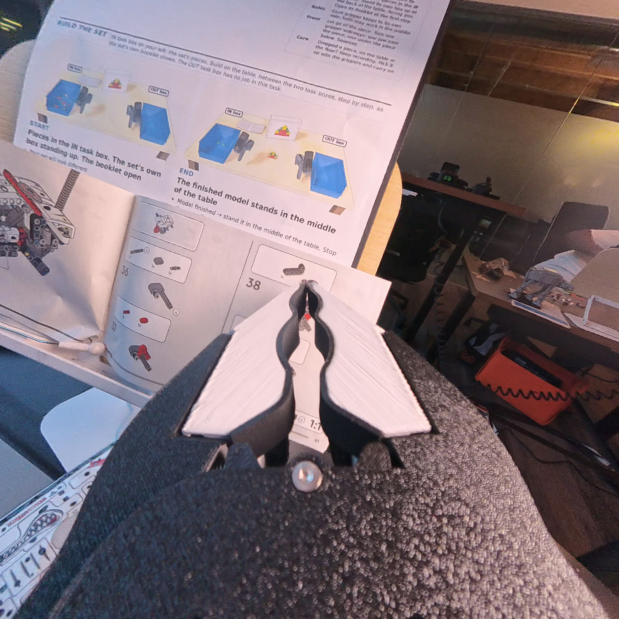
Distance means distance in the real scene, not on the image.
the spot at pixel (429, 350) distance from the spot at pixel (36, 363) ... 1.918 m
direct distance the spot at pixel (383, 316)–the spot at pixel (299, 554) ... 2.227 m
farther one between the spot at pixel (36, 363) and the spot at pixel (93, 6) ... the spot at pixel (36, 363)
